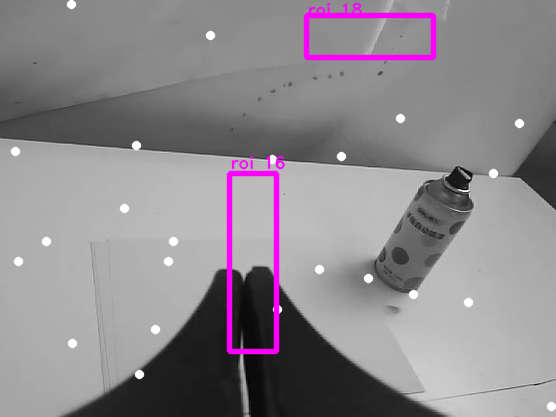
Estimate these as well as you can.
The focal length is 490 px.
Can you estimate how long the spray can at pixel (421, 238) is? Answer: ~168 mm
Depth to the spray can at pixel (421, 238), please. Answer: ~562 mm
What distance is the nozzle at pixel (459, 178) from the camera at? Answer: ~545 mm
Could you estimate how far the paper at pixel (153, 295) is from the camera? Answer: ~503 mm
